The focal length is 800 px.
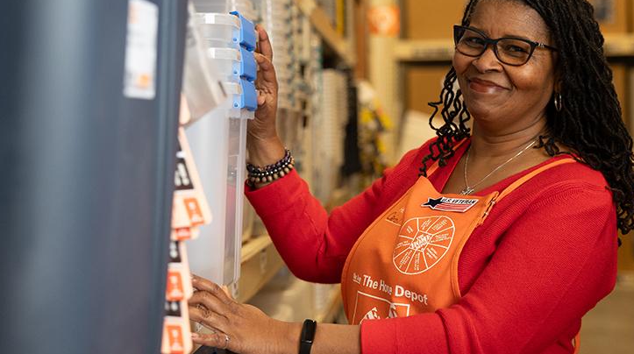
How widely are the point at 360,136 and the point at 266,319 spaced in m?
2.88

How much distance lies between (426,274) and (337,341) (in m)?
0.24

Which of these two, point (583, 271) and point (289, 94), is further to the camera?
point (289, 94)

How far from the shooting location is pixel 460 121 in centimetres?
178

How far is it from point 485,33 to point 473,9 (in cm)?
13

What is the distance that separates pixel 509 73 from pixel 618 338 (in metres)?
4.29

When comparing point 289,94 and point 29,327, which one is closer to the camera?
point 29,327

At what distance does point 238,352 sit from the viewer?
1.07 metres

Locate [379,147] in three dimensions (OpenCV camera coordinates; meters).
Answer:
(0.34, -0.16, 4.37)

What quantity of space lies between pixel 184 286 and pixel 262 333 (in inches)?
14.4

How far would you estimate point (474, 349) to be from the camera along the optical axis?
3.73ft

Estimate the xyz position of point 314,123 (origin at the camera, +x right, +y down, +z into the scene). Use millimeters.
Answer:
(-8, -165, 2483)

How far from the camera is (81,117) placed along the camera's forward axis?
55 centimetres

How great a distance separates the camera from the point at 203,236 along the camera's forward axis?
103 cm

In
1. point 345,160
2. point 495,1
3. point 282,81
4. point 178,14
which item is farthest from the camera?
point 345,160

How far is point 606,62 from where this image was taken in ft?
4.88

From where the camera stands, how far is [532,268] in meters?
1.19

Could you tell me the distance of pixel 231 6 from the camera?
1404mm

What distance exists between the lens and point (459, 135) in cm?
169

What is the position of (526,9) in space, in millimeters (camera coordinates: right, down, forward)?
(367, -294, 1389)

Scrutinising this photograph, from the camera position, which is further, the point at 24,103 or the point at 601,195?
the point at 601,195

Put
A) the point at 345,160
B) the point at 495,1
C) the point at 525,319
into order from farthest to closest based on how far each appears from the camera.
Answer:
the point at 345,160 > the point at 495,1 > the point at 525,319

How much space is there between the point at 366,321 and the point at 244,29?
46 centimetres
